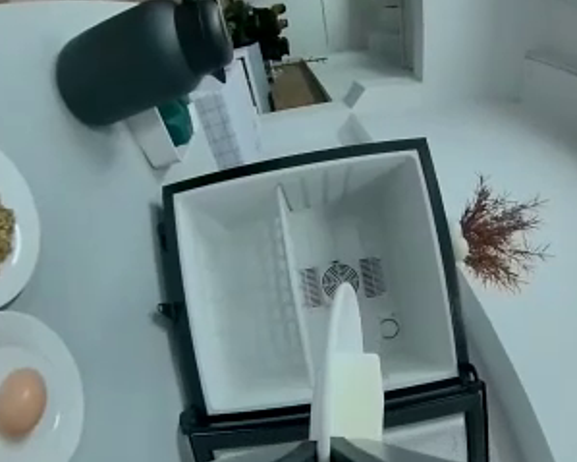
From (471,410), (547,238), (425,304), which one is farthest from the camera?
(547,238)

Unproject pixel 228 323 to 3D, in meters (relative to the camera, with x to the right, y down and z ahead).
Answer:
(-0.130, 0.194, 0.596)

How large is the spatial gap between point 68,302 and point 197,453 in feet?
0.950

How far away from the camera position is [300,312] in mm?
469

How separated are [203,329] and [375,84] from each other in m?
2.590

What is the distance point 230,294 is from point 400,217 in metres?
0.403

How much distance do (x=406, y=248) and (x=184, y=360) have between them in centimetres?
45.7

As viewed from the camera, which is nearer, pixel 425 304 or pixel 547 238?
pixel 425 304

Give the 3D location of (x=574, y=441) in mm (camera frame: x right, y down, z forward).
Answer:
(679, 460, 383)

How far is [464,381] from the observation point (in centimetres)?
35.2

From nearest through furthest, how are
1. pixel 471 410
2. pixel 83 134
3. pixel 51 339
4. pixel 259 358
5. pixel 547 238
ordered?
pixel 51 339, pixel 471 410, pixel 83 134, pixel 259 358, pixel 547 238

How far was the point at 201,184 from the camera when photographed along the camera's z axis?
50.4 centimetres

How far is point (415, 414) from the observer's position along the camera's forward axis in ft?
1.080

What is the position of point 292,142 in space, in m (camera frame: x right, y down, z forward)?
(0.025, -0.701, 2.332)

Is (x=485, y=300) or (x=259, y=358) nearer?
(x=259, y=358)

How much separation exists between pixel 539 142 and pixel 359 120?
1.305m

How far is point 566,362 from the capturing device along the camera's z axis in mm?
544

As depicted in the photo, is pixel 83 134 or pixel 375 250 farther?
pixel 375 250

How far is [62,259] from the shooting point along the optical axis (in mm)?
295

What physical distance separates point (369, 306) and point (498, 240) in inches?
12.30

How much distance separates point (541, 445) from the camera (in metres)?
0.419

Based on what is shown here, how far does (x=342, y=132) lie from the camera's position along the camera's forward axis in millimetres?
2316

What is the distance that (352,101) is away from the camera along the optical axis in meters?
2.513
